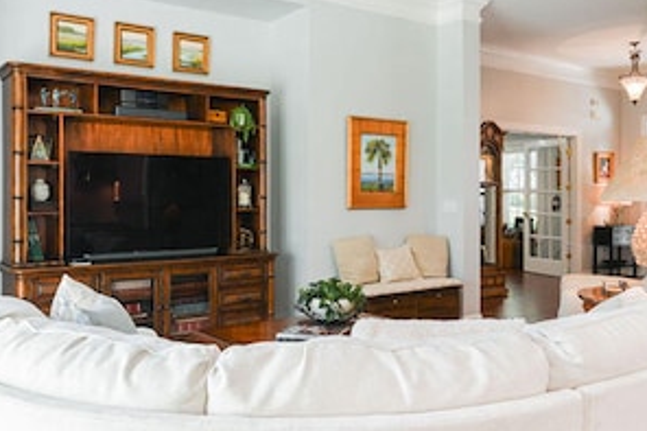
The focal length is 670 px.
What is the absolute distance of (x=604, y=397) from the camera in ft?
4.69

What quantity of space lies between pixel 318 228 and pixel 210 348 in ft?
13.0

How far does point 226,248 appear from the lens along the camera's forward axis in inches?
202

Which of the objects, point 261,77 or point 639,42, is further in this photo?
point 639,42

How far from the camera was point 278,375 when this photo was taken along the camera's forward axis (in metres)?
1.24

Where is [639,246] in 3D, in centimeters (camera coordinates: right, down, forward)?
(154, 15, 328)

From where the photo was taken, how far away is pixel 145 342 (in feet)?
4.73

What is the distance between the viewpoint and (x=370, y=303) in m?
5.11

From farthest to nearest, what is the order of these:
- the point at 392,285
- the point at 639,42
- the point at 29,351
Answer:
the point at 639,42 > the point at 392,285 > the point at 29,351

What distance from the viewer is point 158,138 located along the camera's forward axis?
5.05 m

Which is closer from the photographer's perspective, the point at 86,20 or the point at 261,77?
the point at 86,20

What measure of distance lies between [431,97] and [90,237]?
3206 millimetres

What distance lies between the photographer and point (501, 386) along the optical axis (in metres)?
1.31

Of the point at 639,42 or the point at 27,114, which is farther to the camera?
the point at 639,42

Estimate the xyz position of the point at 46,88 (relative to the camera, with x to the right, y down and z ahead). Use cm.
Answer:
(-186, -85, 447)

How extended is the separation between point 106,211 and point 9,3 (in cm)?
153

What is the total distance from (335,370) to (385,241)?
14.9 ft

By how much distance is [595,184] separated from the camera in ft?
30.0

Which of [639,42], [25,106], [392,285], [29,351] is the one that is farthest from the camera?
[639,42]

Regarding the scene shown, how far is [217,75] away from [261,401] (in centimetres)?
450

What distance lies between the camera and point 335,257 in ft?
17.6

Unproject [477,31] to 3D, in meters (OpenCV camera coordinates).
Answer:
(1.37, -1.63, 5.92)

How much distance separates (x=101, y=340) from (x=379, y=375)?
1.98 feet
